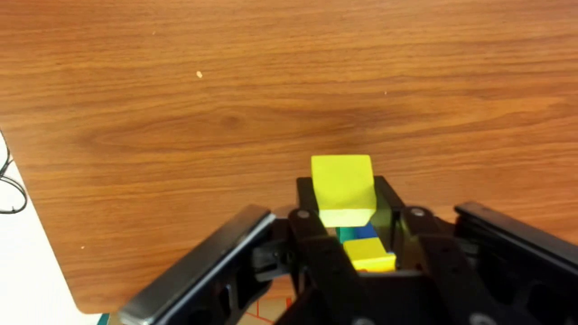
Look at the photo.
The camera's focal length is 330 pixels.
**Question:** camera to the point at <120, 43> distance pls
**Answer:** 0.283 m

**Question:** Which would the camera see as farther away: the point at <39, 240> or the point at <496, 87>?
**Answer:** the point at <39, 240>

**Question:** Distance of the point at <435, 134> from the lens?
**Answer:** 0.322 m

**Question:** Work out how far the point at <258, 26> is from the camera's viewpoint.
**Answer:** 0.281 m

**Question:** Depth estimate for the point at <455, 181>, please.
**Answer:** 0.342 m

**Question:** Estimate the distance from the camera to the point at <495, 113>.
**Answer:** 0.315 m

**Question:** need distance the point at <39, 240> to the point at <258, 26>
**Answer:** 1.436 m

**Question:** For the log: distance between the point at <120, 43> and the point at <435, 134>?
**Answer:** 0.299 m

